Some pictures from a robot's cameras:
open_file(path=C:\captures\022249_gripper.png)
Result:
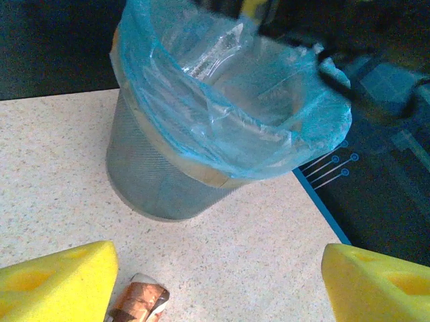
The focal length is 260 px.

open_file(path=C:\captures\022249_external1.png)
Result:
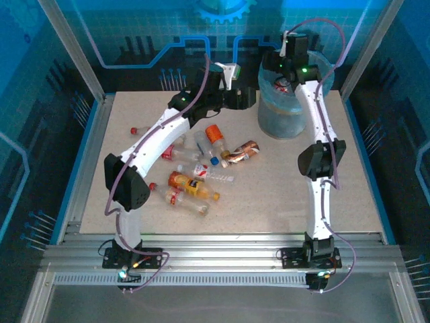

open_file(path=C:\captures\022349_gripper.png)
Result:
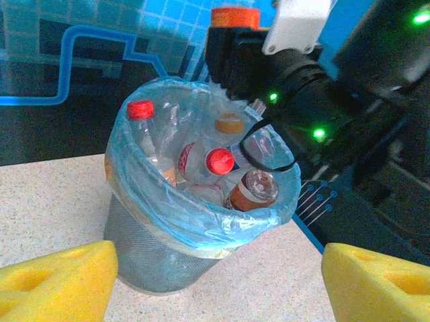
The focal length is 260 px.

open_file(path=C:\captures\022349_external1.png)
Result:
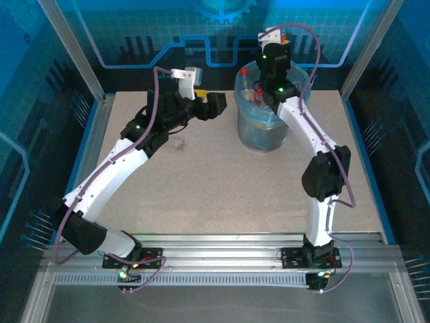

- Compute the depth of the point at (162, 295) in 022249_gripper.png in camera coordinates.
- about 31.6 cm
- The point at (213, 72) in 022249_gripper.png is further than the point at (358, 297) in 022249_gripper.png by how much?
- about 33.4 cm
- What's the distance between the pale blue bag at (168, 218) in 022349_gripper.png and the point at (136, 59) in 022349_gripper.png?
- about 34.9 cm
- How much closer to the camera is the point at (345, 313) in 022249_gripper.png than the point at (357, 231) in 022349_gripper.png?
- 59.3 cm
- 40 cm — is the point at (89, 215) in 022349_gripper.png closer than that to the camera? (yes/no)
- no
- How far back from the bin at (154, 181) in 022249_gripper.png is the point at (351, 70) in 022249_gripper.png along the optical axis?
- about 20.4 cm
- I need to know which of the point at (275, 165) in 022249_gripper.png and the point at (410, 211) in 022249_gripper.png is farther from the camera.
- the point at (410, 211) in 022249_gripper.png
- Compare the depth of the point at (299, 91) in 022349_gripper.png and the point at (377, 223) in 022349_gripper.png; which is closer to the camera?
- the point at (299, 91) in 022349_gripper.png
